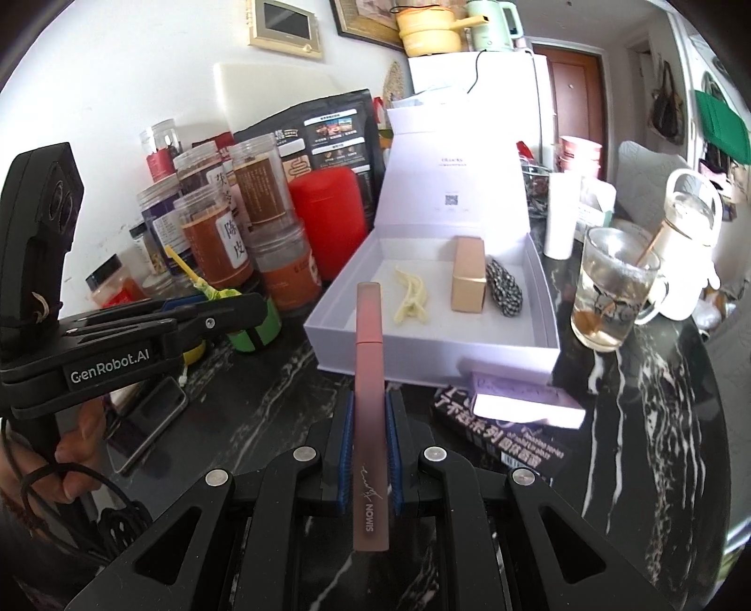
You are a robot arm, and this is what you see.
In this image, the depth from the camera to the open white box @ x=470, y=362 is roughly 22 centimeters.
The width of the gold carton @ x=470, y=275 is 4 centimeters.
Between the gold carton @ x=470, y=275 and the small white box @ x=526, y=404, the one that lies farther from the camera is the gold carton.
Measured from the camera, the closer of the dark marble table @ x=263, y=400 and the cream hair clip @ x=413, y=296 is the dark marble table.
